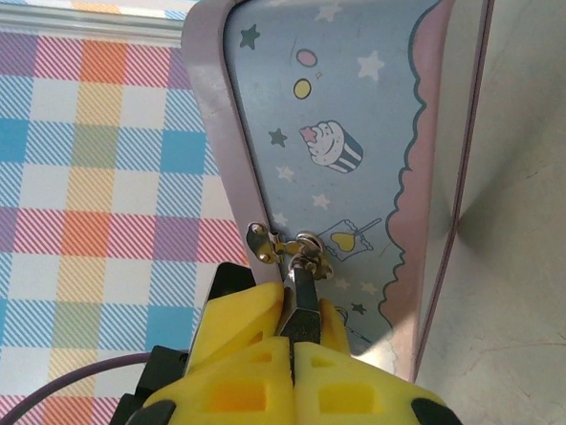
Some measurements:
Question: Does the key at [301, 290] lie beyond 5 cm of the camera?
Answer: Yes

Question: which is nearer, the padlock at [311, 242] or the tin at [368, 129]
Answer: tin

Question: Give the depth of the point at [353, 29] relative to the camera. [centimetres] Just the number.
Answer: 8.8

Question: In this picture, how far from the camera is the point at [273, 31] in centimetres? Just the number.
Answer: 9.7

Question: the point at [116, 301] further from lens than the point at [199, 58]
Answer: Yes

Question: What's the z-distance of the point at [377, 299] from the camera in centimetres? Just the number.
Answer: 14.3

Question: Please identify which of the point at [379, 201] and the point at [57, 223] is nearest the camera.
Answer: point at [379, 201]

